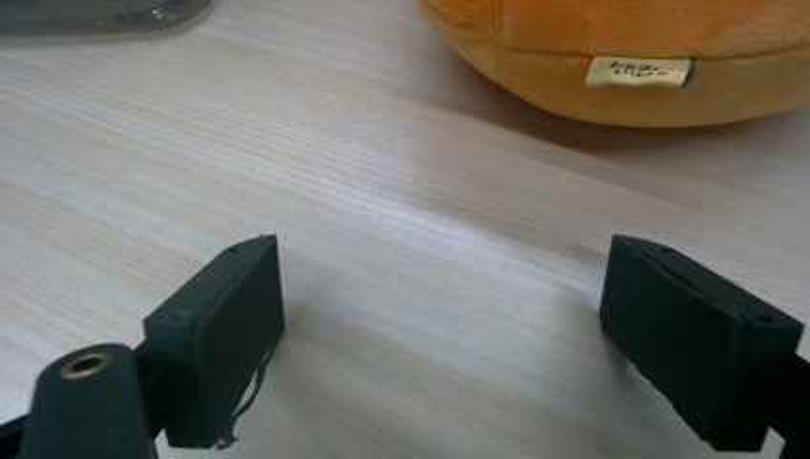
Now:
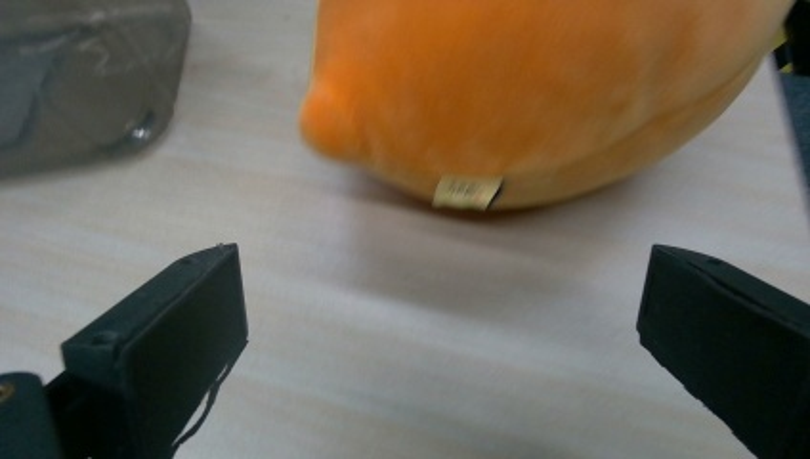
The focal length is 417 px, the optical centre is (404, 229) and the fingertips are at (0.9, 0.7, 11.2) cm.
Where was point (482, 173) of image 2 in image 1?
[662, 51]
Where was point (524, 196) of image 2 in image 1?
[693, 105]
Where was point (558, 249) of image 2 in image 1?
[696, 193]
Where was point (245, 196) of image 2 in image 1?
[299, 88]
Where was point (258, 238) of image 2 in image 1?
[313, 137]
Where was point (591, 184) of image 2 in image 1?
[773, 107]
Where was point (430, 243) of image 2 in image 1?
[531, 168]
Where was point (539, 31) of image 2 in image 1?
out of view
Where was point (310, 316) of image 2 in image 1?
[375, 233]
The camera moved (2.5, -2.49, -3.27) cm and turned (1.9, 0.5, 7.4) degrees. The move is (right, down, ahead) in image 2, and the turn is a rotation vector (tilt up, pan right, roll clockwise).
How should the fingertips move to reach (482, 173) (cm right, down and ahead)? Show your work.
Same point in image 1: (662, 51)
Lens distortion: small
Without the rotation = (662, 51) rotated by (-1.9, -0.5, -7.4) degrees = (630, 37)
Parallax in x = 630 - 482 = 148 px
Pixels from centre = 630 - 404 = 226 px
Depth = (focal length * move right - pixels from centre * move ahead) / parallax = (417 * 2.5 - 226 * (-3.27)) / 148 = (1042.5 - (-739.02)) / 148 = 1781.52 / 148 = 12.0 cm
Right of the camera = (x - centre x) * depth / focal length = (482 - 404) * 12.0 / 417 = 2.2 cm
Down from the camera = (y - centre y) * depth / focal length = (173 - 229) * 12.0 / 417 = -1.6 cm
Offset = (right, down, depth) - fingertips = (2.2, -1.6, 12.0) - (0.9, 0.7, 11.2) = (1.3, -2.3, 0.8) cm
Between the fingers? no
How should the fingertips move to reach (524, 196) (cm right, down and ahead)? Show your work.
Same point in image 1: (693, 105)
Lens distortion: small
Without the rotation = (693, 105) rotated by (-1.9, -0.5, -7.4) degrees = (667, 85)
Parallax in x = 667 - 524 = 143 px
Pixels from centre = 667 - 404 = 263 px
Depth = (focal length * move right - pixels from centre * move ahead) / parallax = (417 * 2.5 - 263 * (-3.27)) / 143 = (1042.5 - (-860.01)) / 143 = 1902.51 / 143 = 13.3 cm
Right of the camera = (x - centre x) * depth / focal length = (524 - 404) * 13.3 / 417 = 3.8 cm
Down from the camera = (y - centre y) * depth / focal length = (196 - 229) * 13.3 / 417 = -1.1 cm
Offset = (right, down, depth) - fingertips = (3.8, -1.1, 13.3) - (0.9, 0.7, 11.2) = (2.9, -1.8, 2.1) cm
Between the fingers? no
